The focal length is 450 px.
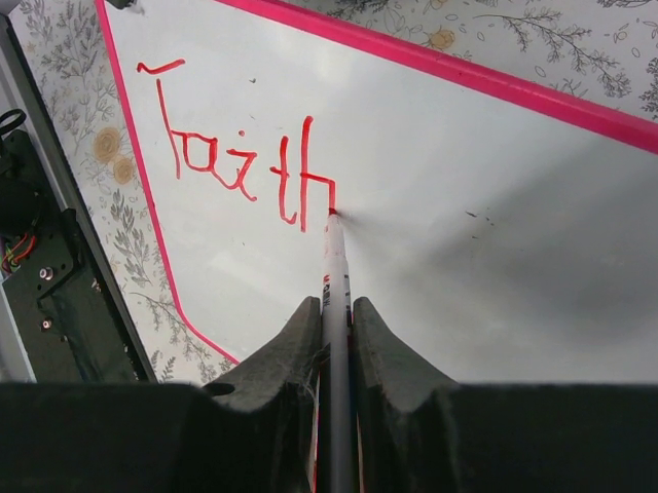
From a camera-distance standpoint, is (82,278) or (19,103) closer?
(82,278)

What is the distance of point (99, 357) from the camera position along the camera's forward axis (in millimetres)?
453

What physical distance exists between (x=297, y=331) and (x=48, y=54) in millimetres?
594

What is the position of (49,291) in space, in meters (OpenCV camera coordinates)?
(-0.301, 0.048, 0.483)

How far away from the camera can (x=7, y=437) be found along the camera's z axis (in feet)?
0.104

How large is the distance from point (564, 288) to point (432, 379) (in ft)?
0.299

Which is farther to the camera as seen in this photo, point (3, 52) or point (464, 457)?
point (3, 52)

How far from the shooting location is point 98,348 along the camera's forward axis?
0.455m

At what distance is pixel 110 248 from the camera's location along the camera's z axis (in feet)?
1.528

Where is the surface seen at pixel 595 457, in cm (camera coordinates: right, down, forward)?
(1.8, 1.4, 2.9)

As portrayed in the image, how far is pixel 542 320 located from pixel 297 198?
0.375 feet

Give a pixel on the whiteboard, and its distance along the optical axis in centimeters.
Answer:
(516, 216), 14.3 centimeters

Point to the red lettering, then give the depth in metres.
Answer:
(239, 169), 0.220 metres

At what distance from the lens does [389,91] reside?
0.476 feet

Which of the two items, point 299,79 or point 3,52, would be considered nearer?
point 299,79

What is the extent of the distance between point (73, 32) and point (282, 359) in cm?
59.1

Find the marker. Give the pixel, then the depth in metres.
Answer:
(335, 257), 0.161 metres

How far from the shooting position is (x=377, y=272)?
0.661ft

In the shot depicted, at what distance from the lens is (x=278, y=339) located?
0.104m

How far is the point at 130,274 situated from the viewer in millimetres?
452
